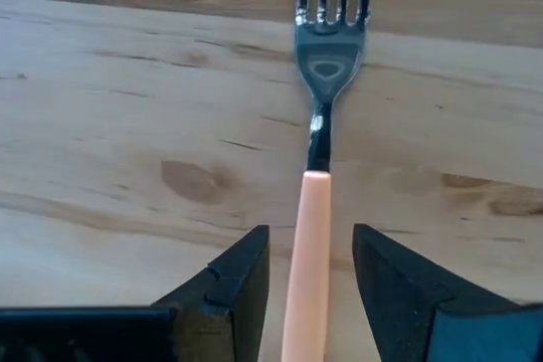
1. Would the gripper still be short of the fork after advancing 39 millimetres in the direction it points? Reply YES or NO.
NO.
